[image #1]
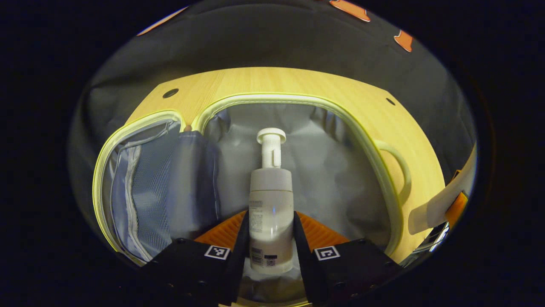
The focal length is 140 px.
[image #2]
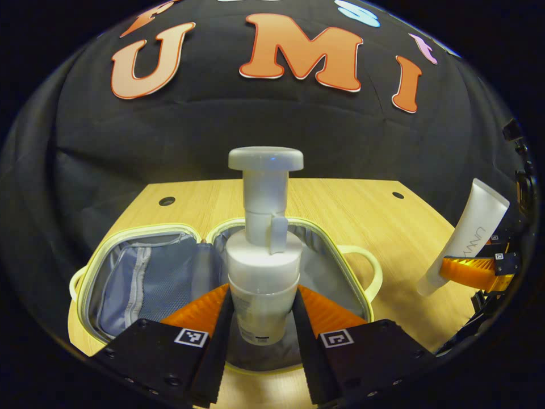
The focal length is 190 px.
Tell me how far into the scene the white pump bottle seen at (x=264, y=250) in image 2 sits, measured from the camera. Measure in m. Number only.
0.084
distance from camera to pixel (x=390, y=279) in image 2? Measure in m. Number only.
0.146
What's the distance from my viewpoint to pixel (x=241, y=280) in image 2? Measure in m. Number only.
0.083
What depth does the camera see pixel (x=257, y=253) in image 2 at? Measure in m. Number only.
0.083
